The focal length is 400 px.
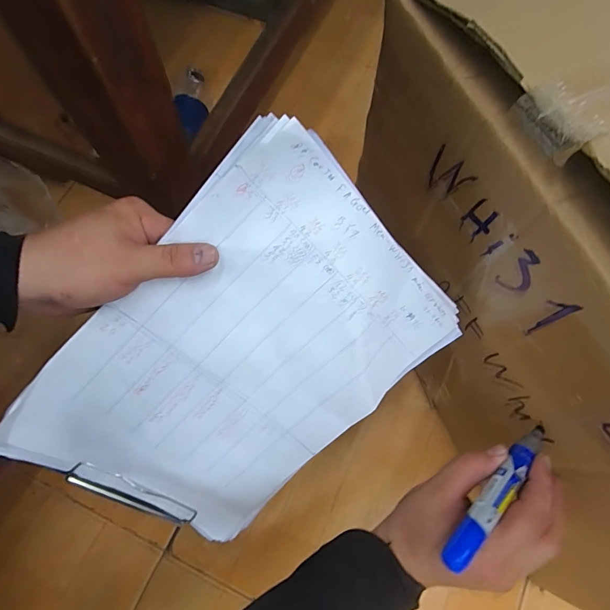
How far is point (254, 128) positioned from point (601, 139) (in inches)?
7.50

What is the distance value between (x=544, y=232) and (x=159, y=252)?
0.777ft

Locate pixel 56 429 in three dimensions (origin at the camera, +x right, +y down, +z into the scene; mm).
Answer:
(-179, 90, 291)

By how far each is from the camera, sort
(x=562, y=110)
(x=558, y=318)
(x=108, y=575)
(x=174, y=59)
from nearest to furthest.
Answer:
1. (x=562, y=110)
2. (x=558, y=318)
3. (x=108, y=575)
4. (x=174, y=59)

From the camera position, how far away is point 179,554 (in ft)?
1.535

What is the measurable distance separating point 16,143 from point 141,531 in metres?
0.451

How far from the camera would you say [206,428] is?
0.323m

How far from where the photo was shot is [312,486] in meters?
0.490

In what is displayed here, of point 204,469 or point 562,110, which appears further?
point 204,469

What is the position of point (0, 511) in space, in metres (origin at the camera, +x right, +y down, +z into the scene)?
(-0.364, 0.248, 0.483)

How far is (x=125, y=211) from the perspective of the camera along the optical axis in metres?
0.264

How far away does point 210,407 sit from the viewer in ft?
1.036

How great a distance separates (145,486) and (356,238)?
10.54 inches

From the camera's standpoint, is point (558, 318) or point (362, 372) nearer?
point (558, 318)

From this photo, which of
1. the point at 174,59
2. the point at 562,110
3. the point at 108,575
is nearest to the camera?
the point at 562,110

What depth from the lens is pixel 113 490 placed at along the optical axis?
333 mm

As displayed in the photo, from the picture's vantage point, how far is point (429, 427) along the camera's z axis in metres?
0.511

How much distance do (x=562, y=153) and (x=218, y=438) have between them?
308 mm

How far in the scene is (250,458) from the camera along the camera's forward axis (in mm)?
341

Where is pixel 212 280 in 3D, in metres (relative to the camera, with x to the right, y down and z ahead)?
(-0.066, -0.017, 0.286)

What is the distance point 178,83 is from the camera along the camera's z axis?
63.8 centimetres

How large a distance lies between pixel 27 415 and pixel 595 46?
432 millimetres

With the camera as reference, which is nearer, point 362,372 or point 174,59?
point 362,372
